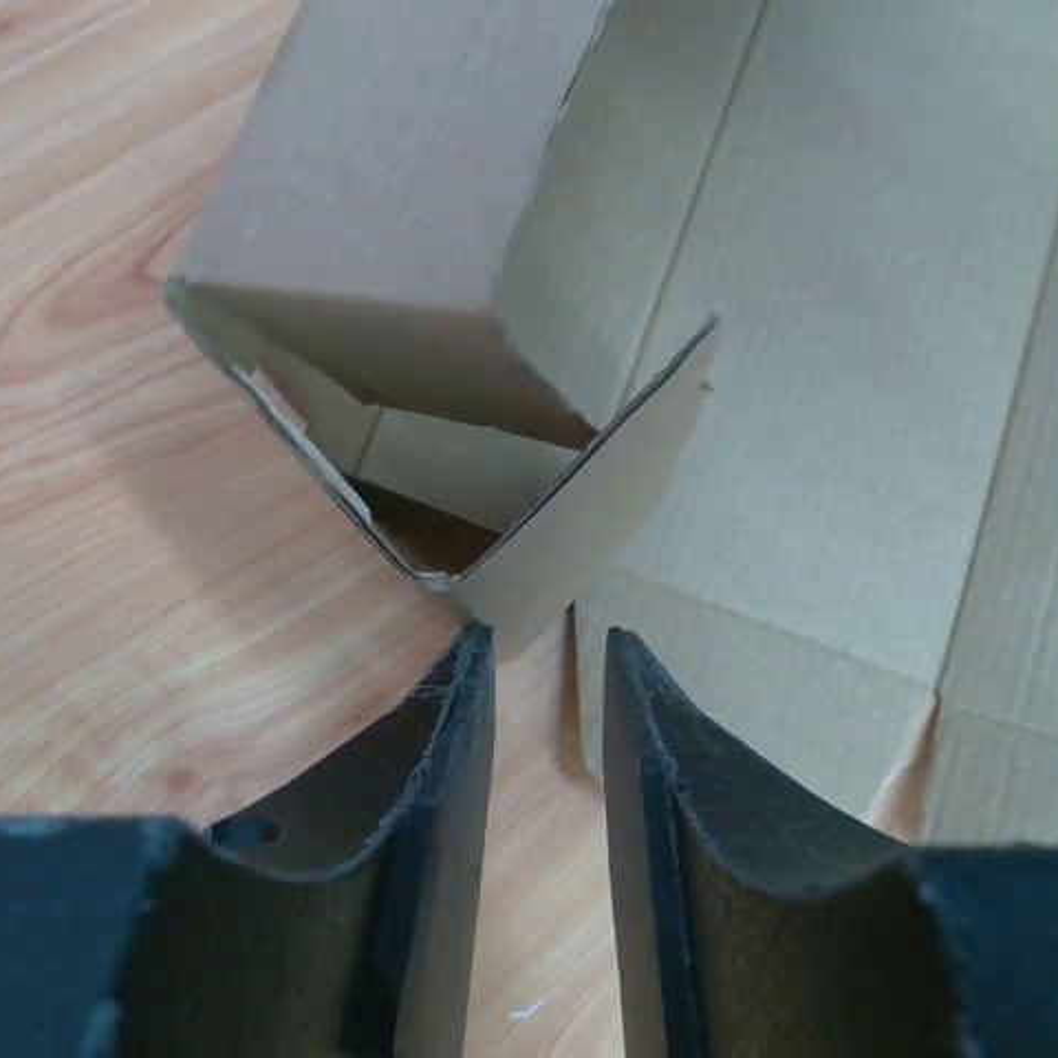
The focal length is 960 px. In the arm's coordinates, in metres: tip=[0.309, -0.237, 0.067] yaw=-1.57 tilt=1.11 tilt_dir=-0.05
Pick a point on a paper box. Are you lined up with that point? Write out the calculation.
Paper box: pixel (981, 241)
Going straight down, the gripper lands at: (520, 677)
Offset right in the image ≈ 0.115 m
Offset up in the image ≈ 0.111 m
Image right, in the arm's axes = (cos(yaw), sin(yaw)) = (cos(-1.57), sin(-1.57)) = (0.001, -1.000)
Image up, in the arm's axes = (-sin(yaw), cos(yaw)) = (1.000, 0.001)
Move = offset right × image right + offset up × image up = 0.115 × (0.001, -1.000) + 0.111 × (1.000, 0.001) = (0.111, -0.115) m
Goal = tip + move = (0.309, -0.237) + (0.111, -0.115) = (0.420, -0.352) m
Length of the move = √(0.111² + (-0.115)²) = 0.160 m
Lined up (within 0.02 m)? 0.160 ≥ 0.02, so no
